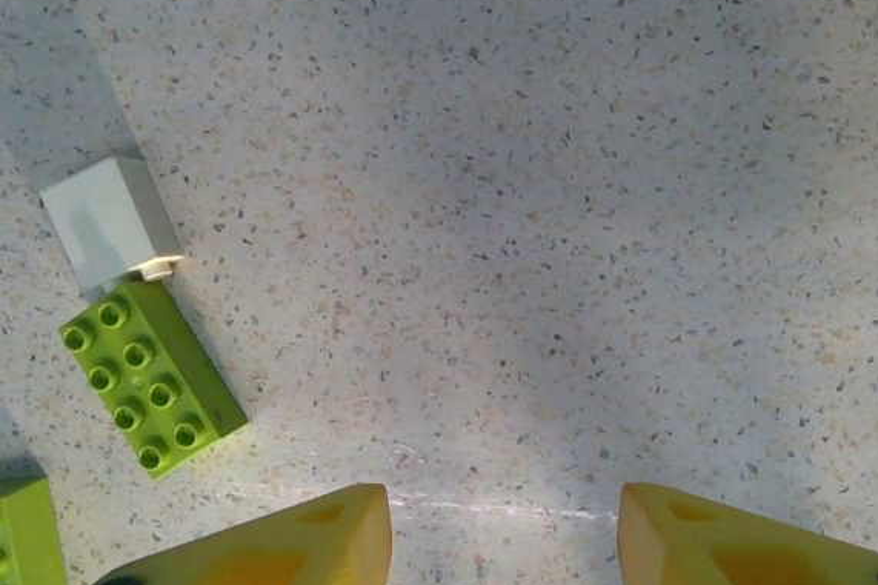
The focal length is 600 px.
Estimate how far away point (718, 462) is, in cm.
20.6
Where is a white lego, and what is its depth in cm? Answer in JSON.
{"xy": [113, 220], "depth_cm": 20.6}
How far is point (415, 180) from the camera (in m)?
0.21
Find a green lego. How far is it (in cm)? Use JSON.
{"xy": [151, 379], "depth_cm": 20.6}
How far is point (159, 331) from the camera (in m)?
0.21
